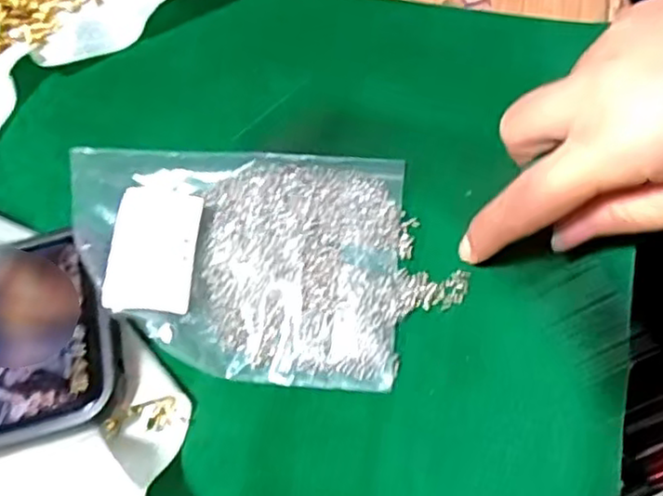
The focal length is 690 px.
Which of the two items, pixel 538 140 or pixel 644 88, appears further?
pixel 538 140

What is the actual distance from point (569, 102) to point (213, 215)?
14.6 cm

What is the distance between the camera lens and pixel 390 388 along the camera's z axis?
0.259m

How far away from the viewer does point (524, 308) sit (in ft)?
0.859

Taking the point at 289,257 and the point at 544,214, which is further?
the point at 289,257

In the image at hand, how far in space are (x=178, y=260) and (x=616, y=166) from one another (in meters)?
0.162

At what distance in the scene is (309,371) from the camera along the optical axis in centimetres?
26.2

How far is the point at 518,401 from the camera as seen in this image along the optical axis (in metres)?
0.254

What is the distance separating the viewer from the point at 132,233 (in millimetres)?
269

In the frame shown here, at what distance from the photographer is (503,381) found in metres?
0.257

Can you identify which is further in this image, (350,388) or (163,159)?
(163,159)

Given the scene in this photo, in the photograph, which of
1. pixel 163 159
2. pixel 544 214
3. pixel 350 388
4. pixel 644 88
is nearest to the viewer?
pixel 644 88

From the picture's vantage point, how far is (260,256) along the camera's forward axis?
276 millimetres

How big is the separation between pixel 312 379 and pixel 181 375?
0.051m

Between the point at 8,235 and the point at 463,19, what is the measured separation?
21.5 cm

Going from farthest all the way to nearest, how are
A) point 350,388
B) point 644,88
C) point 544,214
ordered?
1. point 350,388
2. point 544,214
3. point 644,88

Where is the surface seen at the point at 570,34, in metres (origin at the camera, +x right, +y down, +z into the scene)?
(0.106, -0.094, 0.298)

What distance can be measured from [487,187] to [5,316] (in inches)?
7.64

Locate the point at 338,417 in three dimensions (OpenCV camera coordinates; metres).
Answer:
(0.003, 0.063, 0.258)

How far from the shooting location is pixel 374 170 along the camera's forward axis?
0.282m

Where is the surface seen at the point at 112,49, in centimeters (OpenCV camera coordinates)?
(-10.0, -9.1, 31.6)

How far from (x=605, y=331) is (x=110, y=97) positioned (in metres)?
0.229

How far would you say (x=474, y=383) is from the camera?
25.8 centimetres
